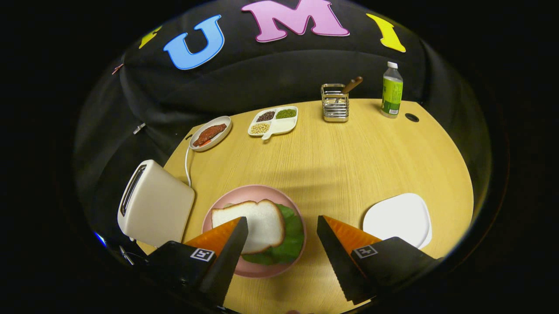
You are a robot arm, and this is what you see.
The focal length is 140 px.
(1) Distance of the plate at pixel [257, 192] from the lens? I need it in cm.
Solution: 27.0 cm
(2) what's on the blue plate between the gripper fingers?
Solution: The plate is pink; it holds bread and leafy greens.
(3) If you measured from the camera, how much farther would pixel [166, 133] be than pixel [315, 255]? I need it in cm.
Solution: 56.4 cm
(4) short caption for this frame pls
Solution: Gripper over a tabletop food setup
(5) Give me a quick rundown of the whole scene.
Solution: Fisheye view of a light wood table with two gripper fingers reaching in from the bottom around a pink plate of bread and greens. A white toaster sits on the left, with a dish of reddish food, a divided tray and a metal container with a handle sticking out towards the back, plus a green-labelled bottle and a white dish on the right. Behind the table is black fabric with big colourful letters on it.
